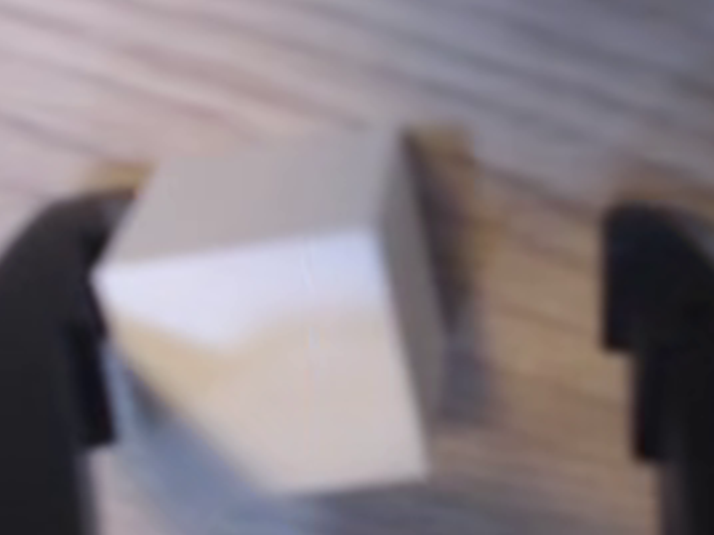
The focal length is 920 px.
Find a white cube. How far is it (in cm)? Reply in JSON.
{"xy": [291, 307], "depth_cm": 9.4}
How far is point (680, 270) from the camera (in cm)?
10.3
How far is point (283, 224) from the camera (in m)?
0.094
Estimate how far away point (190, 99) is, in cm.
10.7
